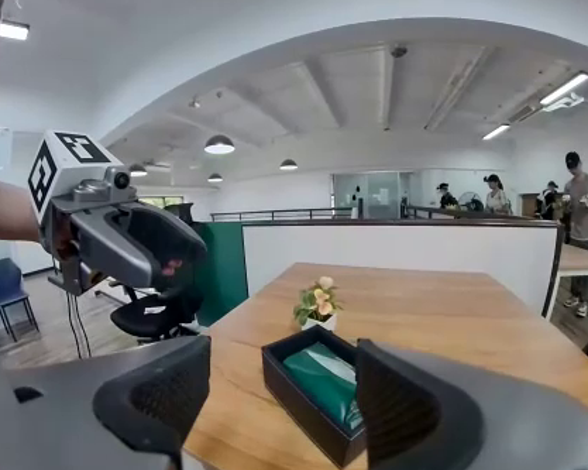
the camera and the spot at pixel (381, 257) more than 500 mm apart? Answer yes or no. yes
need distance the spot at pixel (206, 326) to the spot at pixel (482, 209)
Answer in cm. Just about 326.0 cm.
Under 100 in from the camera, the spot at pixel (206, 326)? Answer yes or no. yes
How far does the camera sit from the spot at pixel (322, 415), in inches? Close to 8.5 in.
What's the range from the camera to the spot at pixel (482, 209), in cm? 208.8 cm or so.
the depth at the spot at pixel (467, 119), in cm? The spot at pixel (467, 119) sits about 456.7 cm away.
